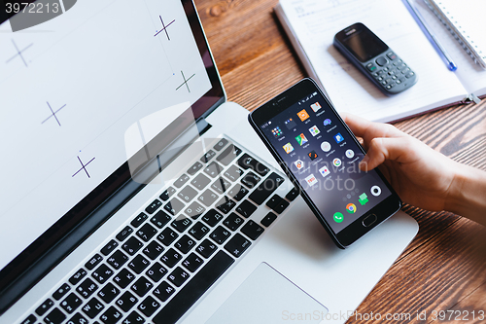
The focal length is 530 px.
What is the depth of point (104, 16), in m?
0.401
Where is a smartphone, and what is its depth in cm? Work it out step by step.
Position in the image: (325, 162)
Opposite edges: (276, 96), (371, 229)
Size in the image = √((371 - 276)² + (229 - 96)²) = 163 px
True size ≈ 14.4 cm
Depth = focal length × true size / size in the image = 530 × 14.4 / 163 = 46.8 cm
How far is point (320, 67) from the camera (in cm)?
56.3
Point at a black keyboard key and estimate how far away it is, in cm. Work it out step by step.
Position in the image: (266, 188)
Opposite edges: (253, 200), (280, 176)
Size in the image = √((280 - 253)² + (200 - 176)²) = 36 px
True size ≈ 3.3 cm
Depth = focal length × true size / size in the image = 530 × 3.3 / 36 = 48.6 cm
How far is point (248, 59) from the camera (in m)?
0.585
